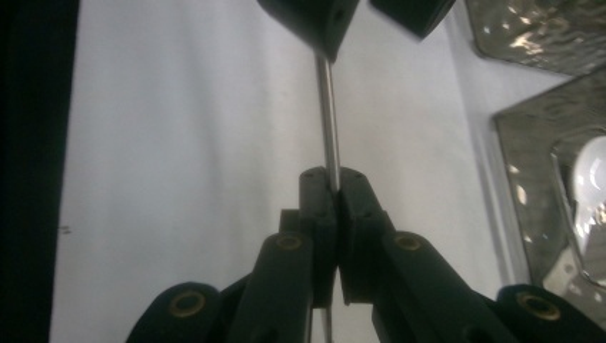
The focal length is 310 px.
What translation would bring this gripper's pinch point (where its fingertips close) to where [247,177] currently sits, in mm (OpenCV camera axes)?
(-33, -4, 28)

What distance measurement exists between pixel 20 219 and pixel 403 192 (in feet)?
0.55

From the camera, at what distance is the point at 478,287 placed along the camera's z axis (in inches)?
7.11

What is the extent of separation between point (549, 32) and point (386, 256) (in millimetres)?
235

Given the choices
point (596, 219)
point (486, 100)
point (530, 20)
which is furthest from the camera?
point (486, 100)

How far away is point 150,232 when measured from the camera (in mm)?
120

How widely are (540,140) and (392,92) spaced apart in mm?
97

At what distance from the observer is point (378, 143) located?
175mm

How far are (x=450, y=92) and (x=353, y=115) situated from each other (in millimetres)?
85

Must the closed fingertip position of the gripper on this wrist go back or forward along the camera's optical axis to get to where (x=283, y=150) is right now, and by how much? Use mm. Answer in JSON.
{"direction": "forward", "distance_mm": 38}

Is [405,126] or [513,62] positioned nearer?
[405,126]

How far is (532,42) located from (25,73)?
0.29m

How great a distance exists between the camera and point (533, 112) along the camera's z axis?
7.69 inches

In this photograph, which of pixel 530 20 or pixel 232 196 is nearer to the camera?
pixel 232 196

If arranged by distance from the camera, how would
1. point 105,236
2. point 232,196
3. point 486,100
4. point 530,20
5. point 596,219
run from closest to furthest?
point 105,236 → point 232,196 → point 596,219 → point 530,20 → point 486,100

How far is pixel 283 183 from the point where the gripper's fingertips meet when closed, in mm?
39

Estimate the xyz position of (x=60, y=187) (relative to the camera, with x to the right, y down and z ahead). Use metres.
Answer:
(-0.089, 0.006, 0.113)

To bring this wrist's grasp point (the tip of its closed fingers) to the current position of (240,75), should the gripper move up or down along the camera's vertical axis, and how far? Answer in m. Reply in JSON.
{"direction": "up", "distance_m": 0.054}

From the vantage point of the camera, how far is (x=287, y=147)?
152 mm

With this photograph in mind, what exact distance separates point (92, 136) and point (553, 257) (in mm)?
249

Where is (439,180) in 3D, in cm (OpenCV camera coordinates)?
(8.3, 0.6, 18.8)

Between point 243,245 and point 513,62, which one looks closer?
point 243,245

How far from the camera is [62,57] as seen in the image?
0.12 meters

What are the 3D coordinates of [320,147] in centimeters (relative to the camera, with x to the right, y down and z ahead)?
(0.9, -1.2, 16.0)

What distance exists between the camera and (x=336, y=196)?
90mm

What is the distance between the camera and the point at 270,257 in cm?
6.4

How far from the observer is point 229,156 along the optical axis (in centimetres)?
13.9
